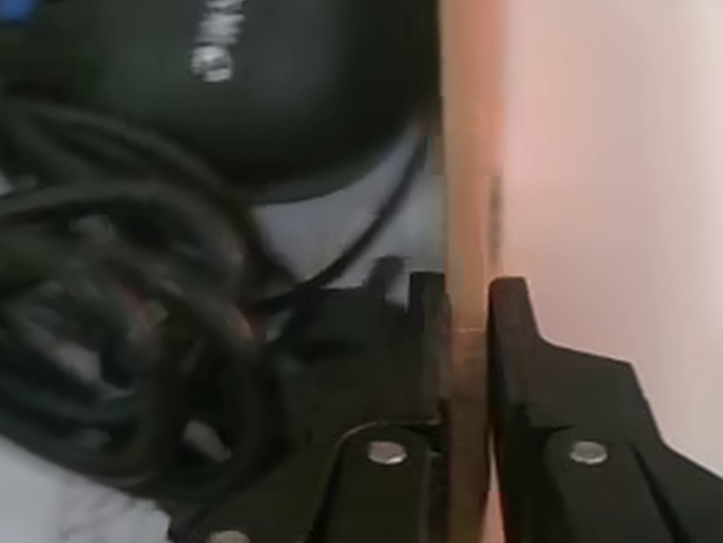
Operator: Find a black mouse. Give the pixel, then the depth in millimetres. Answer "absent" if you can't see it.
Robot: (213, 20), 192 mm
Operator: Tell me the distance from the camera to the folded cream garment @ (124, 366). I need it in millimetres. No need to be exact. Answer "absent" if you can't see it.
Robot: absent
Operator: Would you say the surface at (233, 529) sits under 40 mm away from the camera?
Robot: No
